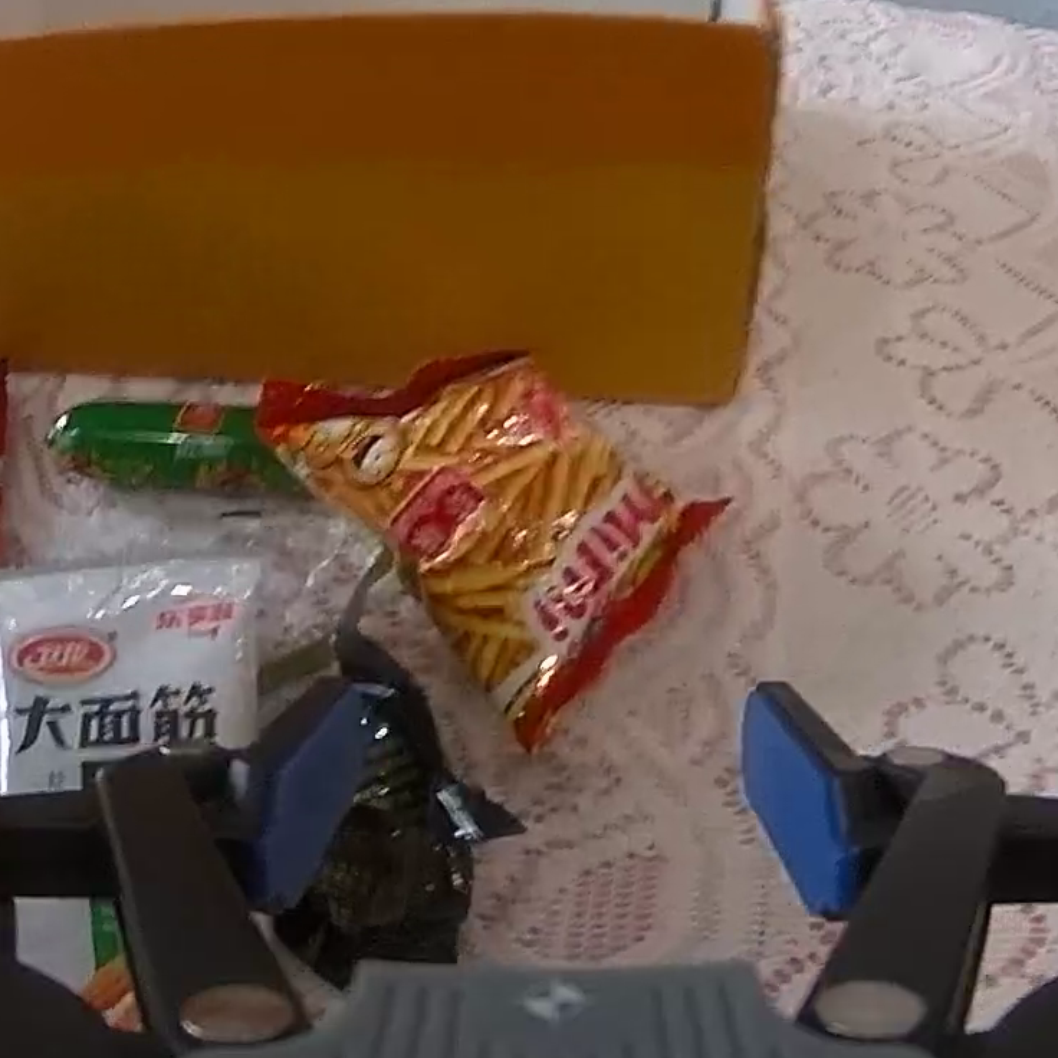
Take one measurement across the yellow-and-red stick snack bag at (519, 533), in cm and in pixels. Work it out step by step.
Physical span ≈ 8.2 cm
Edges: (355, 390), (634, 633)
Span in the image = √((634 − 355)² + (633 − 390)²) = 370 px
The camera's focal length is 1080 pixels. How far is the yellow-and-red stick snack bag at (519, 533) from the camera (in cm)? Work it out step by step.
Depth = focal length × physical span ÷ span in the image = 1080 × 8.2 ÷ 370 = 23.9 cm
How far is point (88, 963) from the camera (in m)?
0.162
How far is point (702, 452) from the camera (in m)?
0.296
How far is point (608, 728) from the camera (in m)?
0.234
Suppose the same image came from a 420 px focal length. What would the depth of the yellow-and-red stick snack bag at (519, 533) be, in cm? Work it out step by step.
Depth = focal length × physical span ÷ span in the image = 420 × 8.2 ÷ 370 = 9.3 cm
